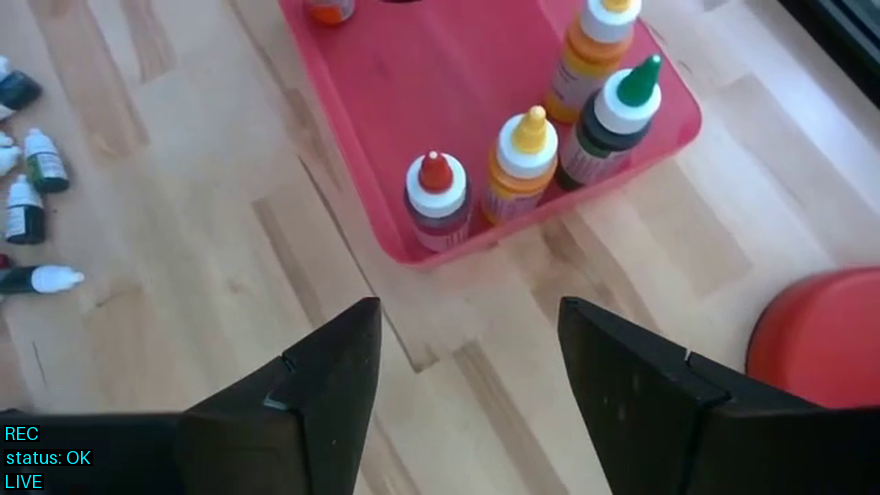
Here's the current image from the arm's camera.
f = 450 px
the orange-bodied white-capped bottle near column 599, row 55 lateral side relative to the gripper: right
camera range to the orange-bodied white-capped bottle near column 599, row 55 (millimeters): 238
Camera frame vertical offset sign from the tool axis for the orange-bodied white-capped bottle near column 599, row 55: up
